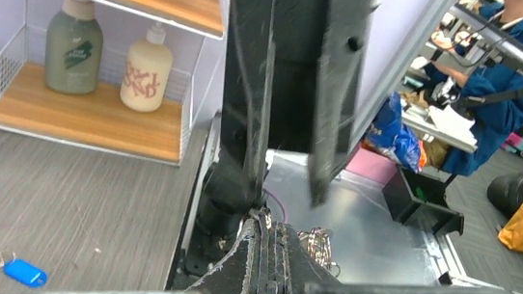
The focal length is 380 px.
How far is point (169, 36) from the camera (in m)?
0.697
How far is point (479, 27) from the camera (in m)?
0.815
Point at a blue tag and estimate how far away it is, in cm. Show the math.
Location: (18, 269)
Edges: (6, 263), (44, 283)
Apparent span = sqrt((44 - 6)^2 + (283 - 263)^2) = 43 px
Actual span: about 4.8 cm
Depth = focal length * actual span / apparent span = 380 * 4.8 / 43 = 42.4 cm
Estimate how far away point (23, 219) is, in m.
0.481
